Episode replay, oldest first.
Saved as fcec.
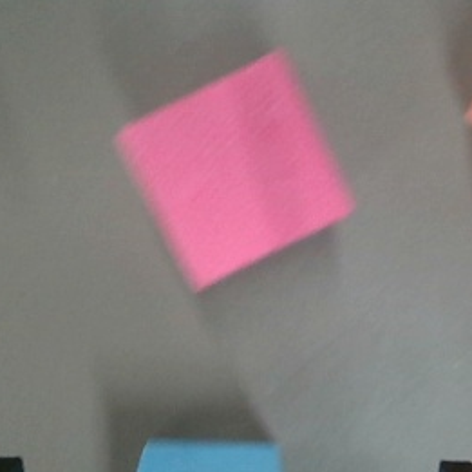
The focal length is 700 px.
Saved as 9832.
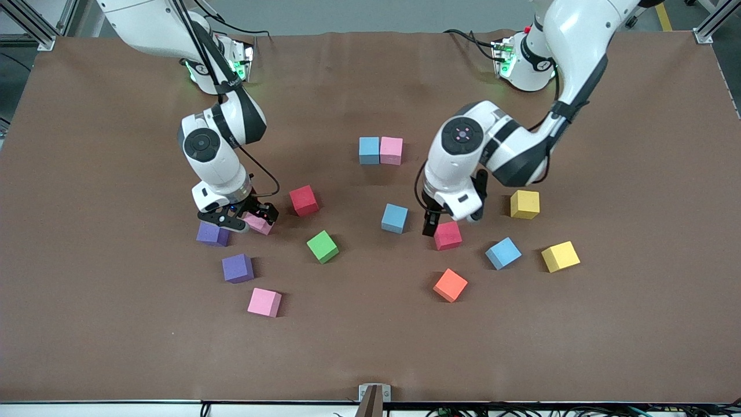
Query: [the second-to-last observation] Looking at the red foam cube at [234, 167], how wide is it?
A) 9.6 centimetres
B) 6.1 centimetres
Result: B) 6.1 centimetres
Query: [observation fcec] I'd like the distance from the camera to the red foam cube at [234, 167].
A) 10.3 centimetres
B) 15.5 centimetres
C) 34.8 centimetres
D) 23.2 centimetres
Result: D) 23.2 centimetres
